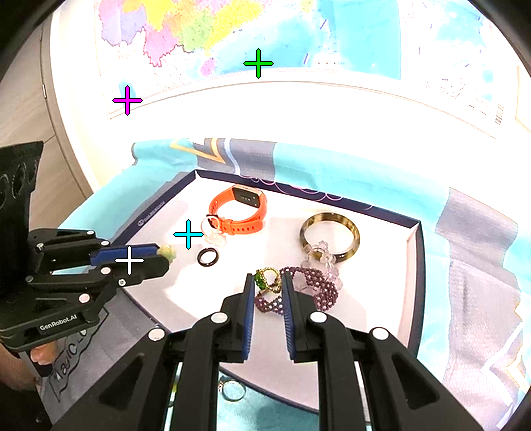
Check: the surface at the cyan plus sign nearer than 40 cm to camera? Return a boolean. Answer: true
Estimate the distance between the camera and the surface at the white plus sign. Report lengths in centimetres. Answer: The distance between the lens and the surface at the white plus sign is 11.4 cm.
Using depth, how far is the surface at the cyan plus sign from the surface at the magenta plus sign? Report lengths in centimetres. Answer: The surface at the magenta plus sign lies at a distance from the surface at the cyan plus sign of about 46.9 cm.
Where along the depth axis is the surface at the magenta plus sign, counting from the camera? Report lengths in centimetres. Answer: The camera sees the surface at the magenta plus sign at a depth of 36.4 cm.
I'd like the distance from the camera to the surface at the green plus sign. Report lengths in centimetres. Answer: The range from the camera to the surface at the green plus sign is 21.0 cm.
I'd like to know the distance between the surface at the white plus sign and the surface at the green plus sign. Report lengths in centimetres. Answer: The actual distance between the surface at the white plus sign and the surface at the green plus sign is close to 27.8 cm.
